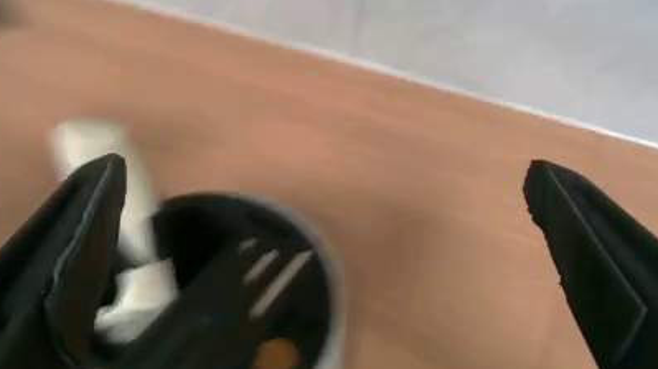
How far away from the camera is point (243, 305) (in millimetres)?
277

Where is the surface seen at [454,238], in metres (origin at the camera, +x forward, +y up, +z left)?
(0.556, -0.054, -0.125)

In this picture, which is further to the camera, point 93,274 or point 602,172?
point 602,172

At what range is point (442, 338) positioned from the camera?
482 mm

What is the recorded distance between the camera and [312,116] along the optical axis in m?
0.693

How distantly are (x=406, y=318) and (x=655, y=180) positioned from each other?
337mm

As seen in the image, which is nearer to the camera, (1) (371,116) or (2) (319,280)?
(2) (319,280)

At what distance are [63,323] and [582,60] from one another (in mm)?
638

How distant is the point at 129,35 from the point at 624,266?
0.873 m

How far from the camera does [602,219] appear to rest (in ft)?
0.339

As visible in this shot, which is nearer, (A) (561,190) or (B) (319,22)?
(A) (561,190)

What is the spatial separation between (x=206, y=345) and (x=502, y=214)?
0.398 meters

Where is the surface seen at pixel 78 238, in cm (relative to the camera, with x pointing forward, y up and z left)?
(8.9, -0.9, 4.3)

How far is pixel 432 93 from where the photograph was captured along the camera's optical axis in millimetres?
705

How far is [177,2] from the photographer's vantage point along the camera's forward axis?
81.0 cm

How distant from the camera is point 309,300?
0.281 m

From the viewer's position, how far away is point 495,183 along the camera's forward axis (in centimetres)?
60.6

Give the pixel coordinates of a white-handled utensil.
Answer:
(136,214)
